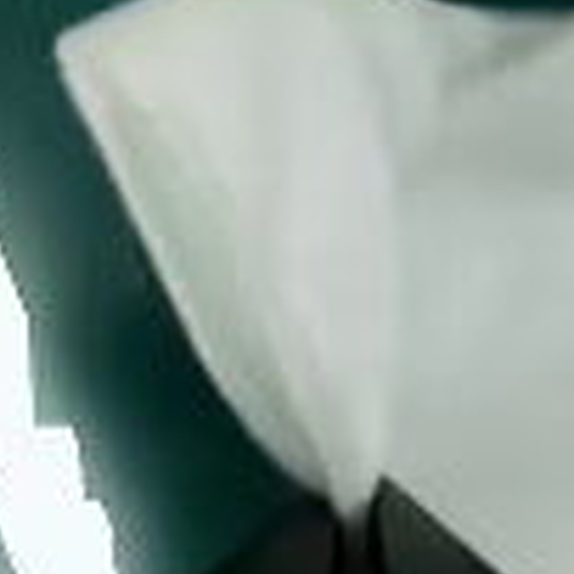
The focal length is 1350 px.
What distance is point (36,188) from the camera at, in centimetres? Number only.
28.1

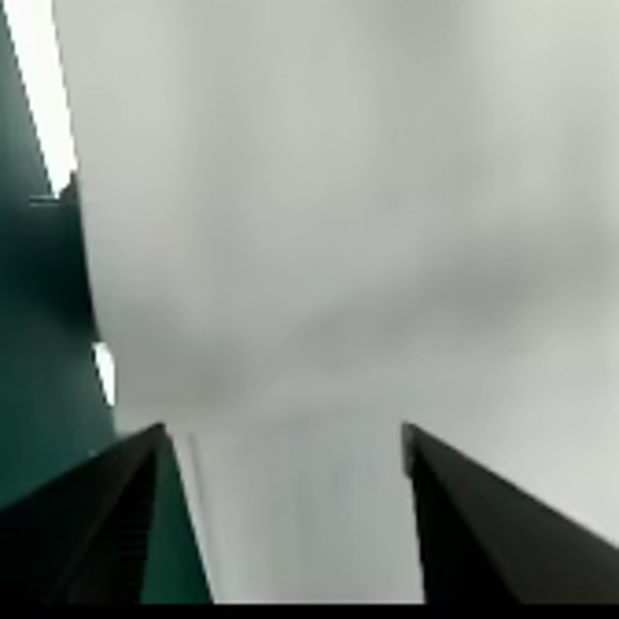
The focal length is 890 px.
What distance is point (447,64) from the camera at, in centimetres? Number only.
18.0

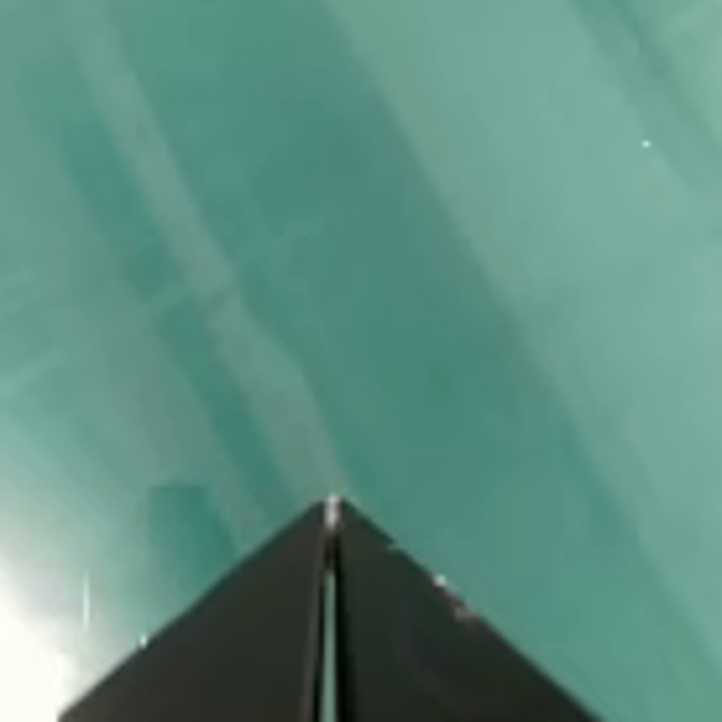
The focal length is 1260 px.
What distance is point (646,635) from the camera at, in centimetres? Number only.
44.4

